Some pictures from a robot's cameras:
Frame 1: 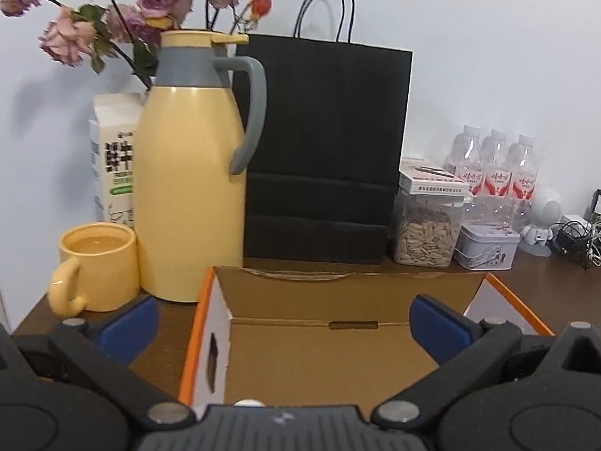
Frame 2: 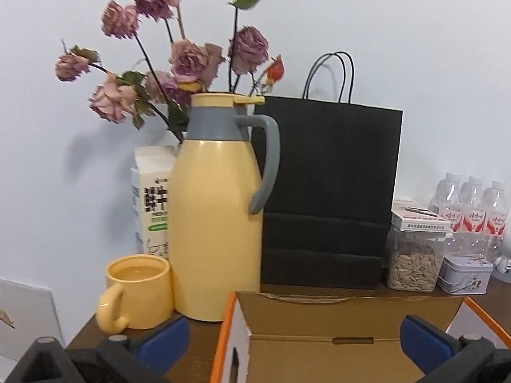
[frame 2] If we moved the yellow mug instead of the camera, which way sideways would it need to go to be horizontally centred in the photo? Right
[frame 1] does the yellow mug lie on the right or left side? Left
